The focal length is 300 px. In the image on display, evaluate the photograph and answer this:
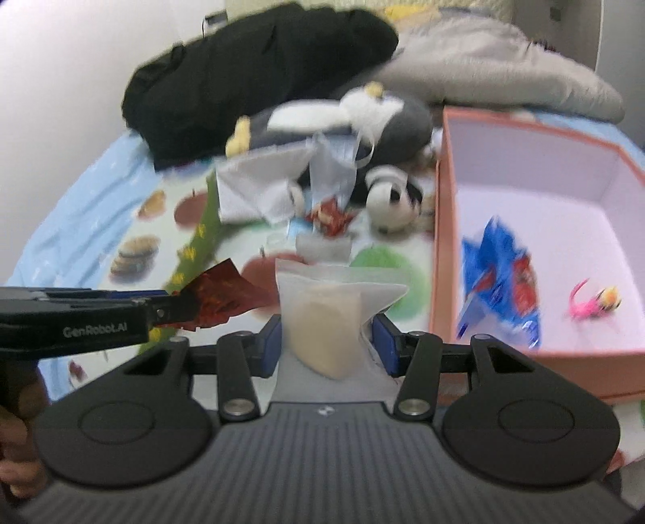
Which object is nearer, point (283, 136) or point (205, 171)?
point (283, 136)

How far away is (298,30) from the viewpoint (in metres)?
0.50

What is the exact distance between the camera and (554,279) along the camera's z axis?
0.29 meters

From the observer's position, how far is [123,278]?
0.38 m

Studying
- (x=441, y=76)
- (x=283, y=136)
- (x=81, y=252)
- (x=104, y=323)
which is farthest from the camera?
(x=441, y=76)

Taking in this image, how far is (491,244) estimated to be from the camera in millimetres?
262

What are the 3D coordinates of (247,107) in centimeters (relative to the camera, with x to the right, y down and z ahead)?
(-15.9, -28.1, 53.1)

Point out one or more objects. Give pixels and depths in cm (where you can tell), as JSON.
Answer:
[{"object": "blue packet", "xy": [500, 282], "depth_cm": 21.9}, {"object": "red packet", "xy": [218, 298], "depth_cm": 19.9}, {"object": "small pink toy", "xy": [593, 304]}, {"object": "open pink box", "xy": [442, 242]}]

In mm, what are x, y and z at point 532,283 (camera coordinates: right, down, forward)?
(219, 37, 265)

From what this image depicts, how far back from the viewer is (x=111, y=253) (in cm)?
42.3

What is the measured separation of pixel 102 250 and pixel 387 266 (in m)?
0.49

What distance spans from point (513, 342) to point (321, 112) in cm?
39.4

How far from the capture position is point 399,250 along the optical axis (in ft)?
1.17

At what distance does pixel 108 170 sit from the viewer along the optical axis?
67.7cm

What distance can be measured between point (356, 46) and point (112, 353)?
64.5cm

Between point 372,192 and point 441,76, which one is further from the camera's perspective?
point 441,76

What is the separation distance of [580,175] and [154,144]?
2.789 ft

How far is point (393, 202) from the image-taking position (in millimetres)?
332
